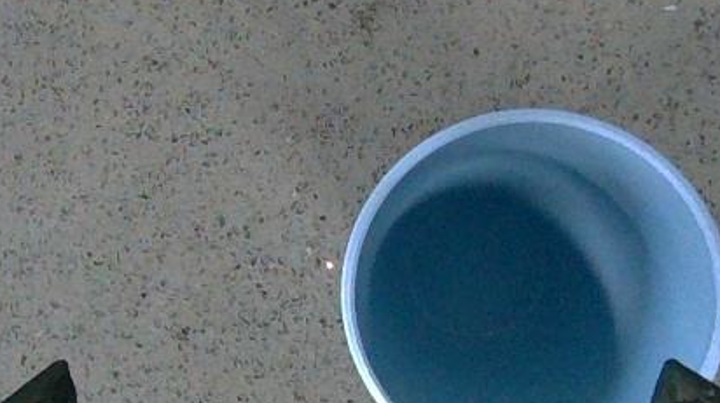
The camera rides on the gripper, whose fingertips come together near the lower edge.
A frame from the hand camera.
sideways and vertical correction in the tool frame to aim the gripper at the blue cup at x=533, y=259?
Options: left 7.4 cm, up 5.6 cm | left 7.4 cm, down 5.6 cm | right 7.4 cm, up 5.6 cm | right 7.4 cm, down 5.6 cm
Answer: right 7.4 cm, down 5.6 cm
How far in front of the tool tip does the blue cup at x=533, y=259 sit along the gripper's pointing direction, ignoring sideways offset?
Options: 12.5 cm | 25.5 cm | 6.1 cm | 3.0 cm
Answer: 12.5 cm
